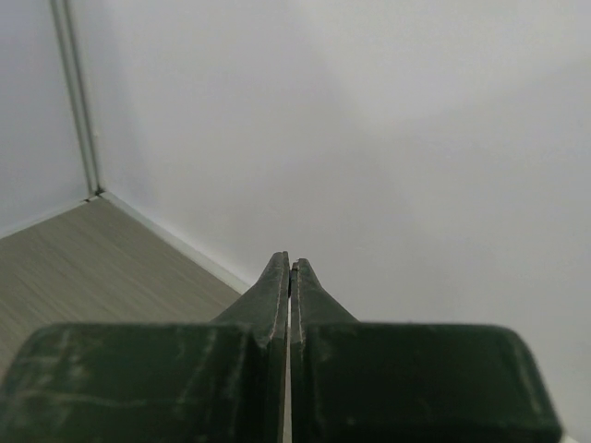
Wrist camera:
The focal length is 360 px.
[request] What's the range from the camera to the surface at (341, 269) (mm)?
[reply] 597 millimeters
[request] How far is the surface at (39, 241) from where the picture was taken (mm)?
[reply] 724 millimeters
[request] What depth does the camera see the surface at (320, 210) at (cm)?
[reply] 56.6 centimeters
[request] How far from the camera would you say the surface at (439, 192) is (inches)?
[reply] 17.8 inches
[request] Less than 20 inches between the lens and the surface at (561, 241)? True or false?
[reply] true
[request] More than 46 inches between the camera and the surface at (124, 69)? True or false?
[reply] false
